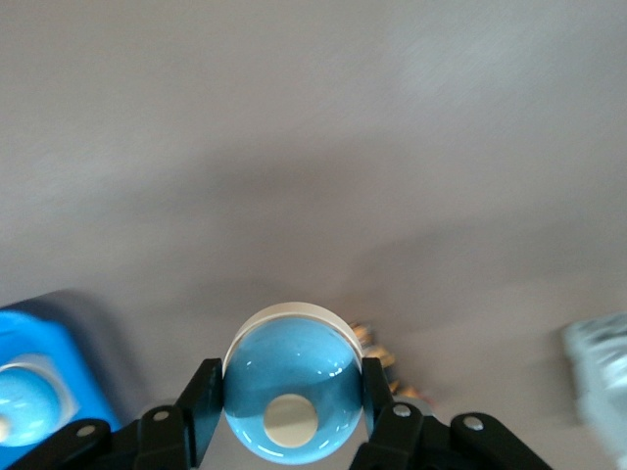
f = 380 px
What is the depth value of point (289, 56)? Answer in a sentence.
From the viewpoint of this photo, point (289, 56) is 21.5 centimeters away.
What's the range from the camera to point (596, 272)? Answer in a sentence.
Point (596, 272) appears at a camera distance of 23.3 centimeters.
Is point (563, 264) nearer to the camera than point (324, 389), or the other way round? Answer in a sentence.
Weighing point (324, 389) against point (563, 264) for camera distance, the nearer is point (324, 389).
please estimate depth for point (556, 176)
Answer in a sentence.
In camera coordinates, point (556, 176) has a depth of 22.0 centimeters.
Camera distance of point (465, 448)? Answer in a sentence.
In camera coordinates, point (465, 448) has a depth of 9.8 centimeters.
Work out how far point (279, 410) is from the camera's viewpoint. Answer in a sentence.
Seen from the camera, point (279, 410) lies at a depth of 13.4 centimeters.
